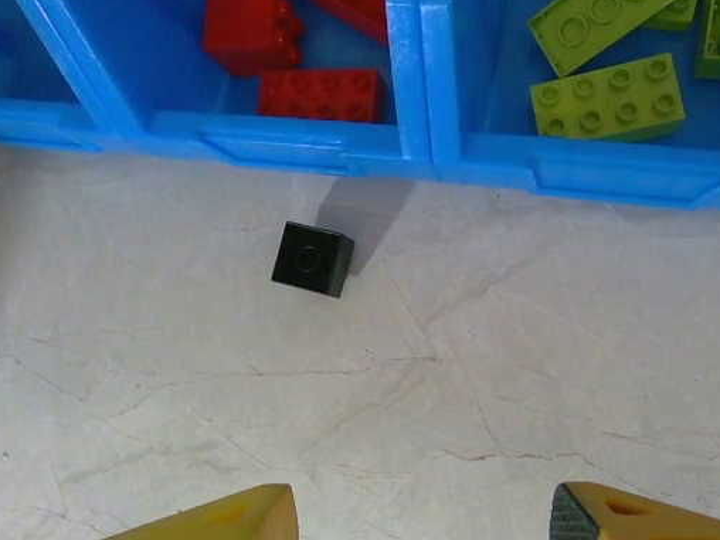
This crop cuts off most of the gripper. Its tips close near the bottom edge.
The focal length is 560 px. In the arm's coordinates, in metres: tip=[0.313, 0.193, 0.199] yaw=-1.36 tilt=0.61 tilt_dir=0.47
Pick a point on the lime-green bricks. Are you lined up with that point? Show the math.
Lime-green bricks: at (607, 95)
Where the gripper would land if lowered vertically: (491, 421)
Gap right in the image ≈ 0.060 m
Gap up in the image ≈ 0.150 m
Image right, in the arm's axes = (cos(yaw), sin(yaw)) = (cos(-1.36), sin(-1.36)) = (0.209, -0.978)
Image up, in the arm's axes = (-sin(yaw), cos(yaw)) = (0.978, 0.209)
Move = gap right · image right + gap up · image up = 0.060 · (0.209, -0.978) + 0.150 · (0.978, 0.209) = (0.159, -0.027) m
New position = tip + move = (0.313, 0.193) + (0.159, -0.027) = (0.472, 0.166) m
Length of the move = √(0.159² + (-0.027)²) = 0.161 m
Lined up (within 0.02 m)? 0.161 ≥ 0.02, so no
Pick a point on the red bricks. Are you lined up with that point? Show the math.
Red bricks: at (321, 94)
Where the gripper would land if lowered vertically: (491, 421)
Gap right in the image ≈ -0.078 m
Gap up in the image ≈ 0.165 m
Image right, in the arm's axes = (cos(yaw), sin(yaw)) = (cos(-1.36), sin(-1.36)) = (0.209, -0.978)
Image up, in the arm's axes = (-sin(yaw), cos(yaw)) = (0.978, 0.209)
Move = gap right · image right + gap up · image up = -0.078 · (0.209, -0.978) + 0.165 · (0.978, 0.209) = (0.145, 0.111) m
New position = tip + move = (0.313, 0.193) + (0.145, 0.111) = (0.458, 0.304) m
Length of the move = √(0.145² + 0.111²) = 0.183 m
Lined up (within 0.02 m)? 0.183 ≥ 0.02, so no
